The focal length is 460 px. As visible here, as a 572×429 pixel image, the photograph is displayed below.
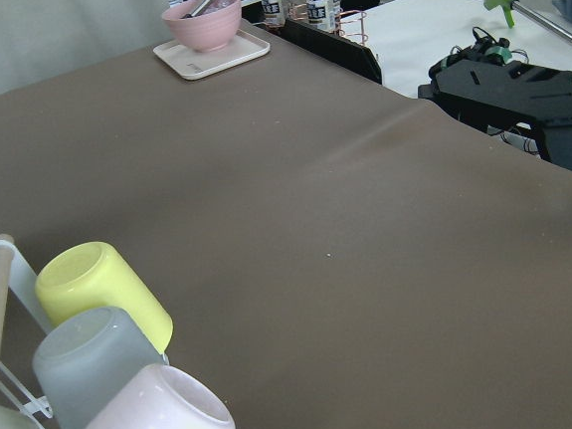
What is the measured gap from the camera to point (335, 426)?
0.357 meters

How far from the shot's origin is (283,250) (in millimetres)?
525

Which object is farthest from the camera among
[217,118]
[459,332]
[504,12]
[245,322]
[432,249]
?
[504,12]

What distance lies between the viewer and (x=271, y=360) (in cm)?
41.3

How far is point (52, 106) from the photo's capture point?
3.391 feet

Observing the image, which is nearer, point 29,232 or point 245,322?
point 245,322

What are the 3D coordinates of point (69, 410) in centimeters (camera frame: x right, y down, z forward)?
(-11.5, 10.4, 24.3)

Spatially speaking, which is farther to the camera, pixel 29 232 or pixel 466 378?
pixel 29 232

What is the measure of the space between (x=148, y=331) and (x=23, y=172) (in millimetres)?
610

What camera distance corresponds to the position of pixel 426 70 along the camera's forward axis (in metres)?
1.044

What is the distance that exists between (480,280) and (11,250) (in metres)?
0.400

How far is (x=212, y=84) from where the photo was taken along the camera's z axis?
3.166 ft

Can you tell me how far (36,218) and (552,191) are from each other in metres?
0.685

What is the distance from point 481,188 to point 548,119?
15.6 cm

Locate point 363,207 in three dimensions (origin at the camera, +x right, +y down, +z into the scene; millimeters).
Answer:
(94, -8, 559)

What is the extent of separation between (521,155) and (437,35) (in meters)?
0.748

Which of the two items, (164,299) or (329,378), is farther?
(164,299)

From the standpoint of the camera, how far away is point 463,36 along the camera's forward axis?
1167 millimetres

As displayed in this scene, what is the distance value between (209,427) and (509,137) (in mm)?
603

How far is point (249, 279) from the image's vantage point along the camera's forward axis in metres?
0.499

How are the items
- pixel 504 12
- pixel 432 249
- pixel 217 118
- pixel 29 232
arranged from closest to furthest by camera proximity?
pixel 432 249, pixel 29 232, pixel 217 118, pixel 504 12

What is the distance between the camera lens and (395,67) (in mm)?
1099

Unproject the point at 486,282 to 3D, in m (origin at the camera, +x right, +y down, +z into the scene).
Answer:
(0.191, 0.064, 0.440)
